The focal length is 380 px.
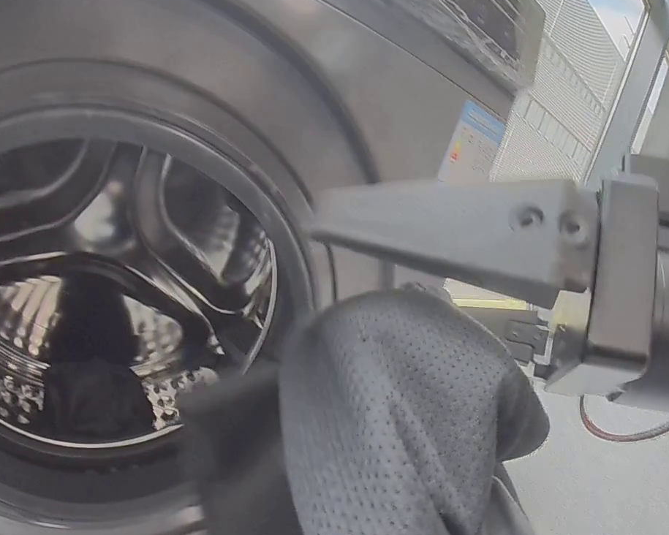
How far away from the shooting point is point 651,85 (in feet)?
4.610

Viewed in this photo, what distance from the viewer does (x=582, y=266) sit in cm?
7.1

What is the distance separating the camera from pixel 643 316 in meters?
0.062

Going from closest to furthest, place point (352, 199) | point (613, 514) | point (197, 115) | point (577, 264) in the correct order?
point (577, 264)
point (352, 199)
point (197, 115)
point (613, 514)

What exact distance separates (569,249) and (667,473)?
1562 mm

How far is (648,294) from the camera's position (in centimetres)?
6.3

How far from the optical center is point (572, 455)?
3.158 ft

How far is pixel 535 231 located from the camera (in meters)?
0.075

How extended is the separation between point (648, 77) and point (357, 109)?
7.038 ft

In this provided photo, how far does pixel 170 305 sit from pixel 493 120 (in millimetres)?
501

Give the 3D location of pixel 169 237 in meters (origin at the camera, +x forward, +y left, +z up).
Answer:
(0.519, 0.225, 0.039)

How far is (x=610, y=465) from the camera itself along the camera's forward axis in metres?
0.924

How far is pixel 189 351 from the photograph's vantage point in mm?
610

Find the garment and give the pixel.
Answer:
(391,460)

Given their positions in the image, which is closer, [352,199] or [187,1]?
[352,199]

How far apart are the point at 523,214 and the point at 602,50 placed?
1994 mm

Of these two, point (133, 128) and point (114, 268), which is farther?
point (114, 268)

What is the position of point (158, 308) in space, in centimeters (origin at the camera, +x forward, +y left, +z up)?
(56.2, 26.2, -5.9)
